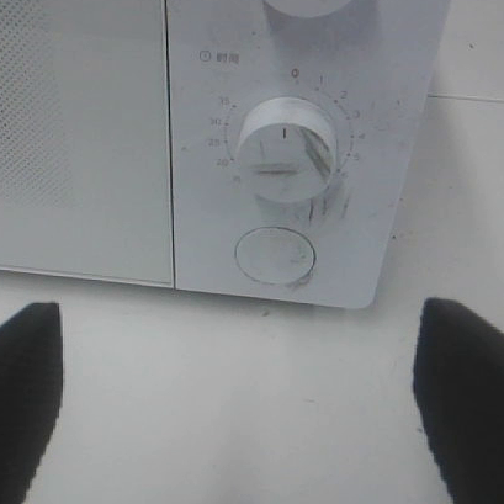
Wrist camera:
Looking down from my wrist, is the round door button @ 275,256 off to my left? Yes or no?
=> no
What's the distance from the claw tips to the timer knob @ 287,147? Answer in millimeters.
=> 110 millimeters
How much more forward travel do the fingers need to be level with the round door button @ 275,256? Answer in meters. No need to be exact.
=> 0.14 meters
